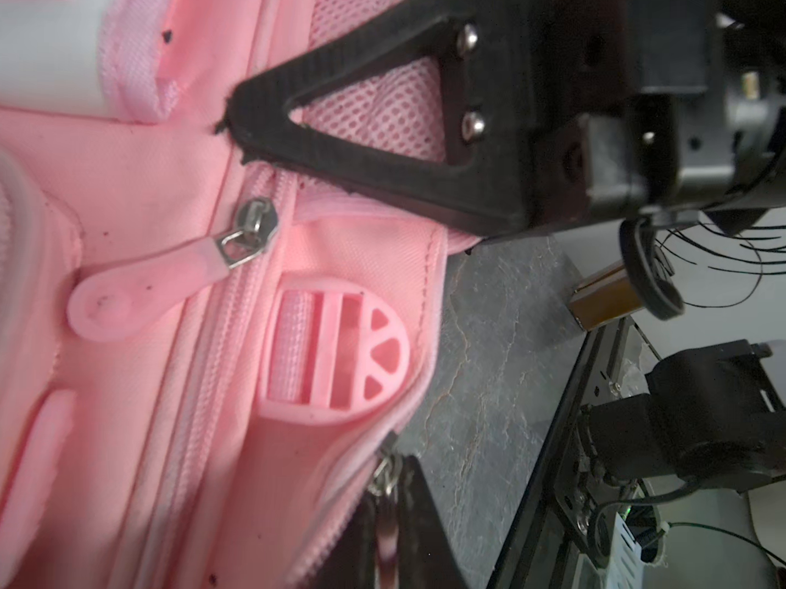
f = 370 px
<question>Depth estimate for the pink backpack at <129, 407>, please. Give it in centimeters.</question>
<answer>Maybe 8.6 cm.</answer>
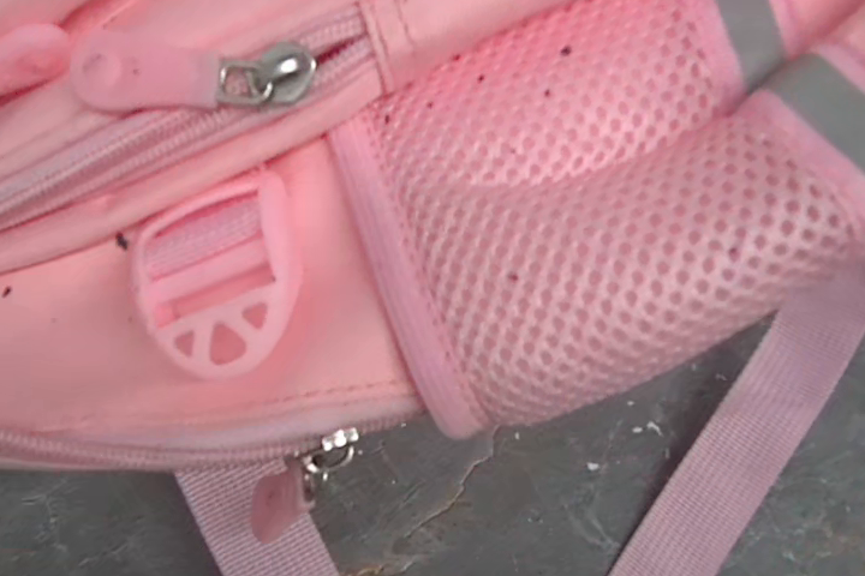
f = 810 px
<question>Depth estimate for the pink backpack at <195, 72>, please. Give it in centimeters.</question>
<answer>Maybe 13.9 cm.</answer>
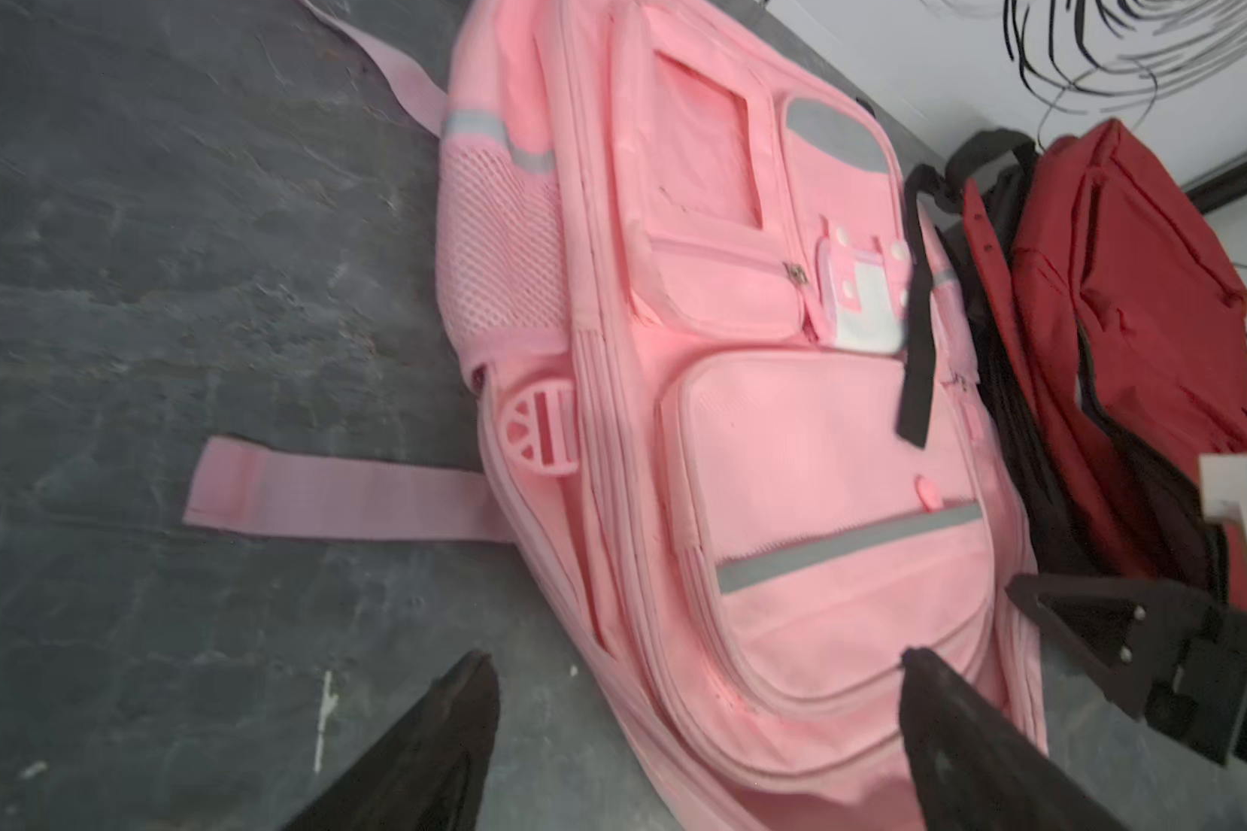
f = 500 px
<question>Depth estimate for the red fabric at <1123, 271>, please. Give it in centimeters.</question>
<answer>Maybe 41.6 cm.</answer>
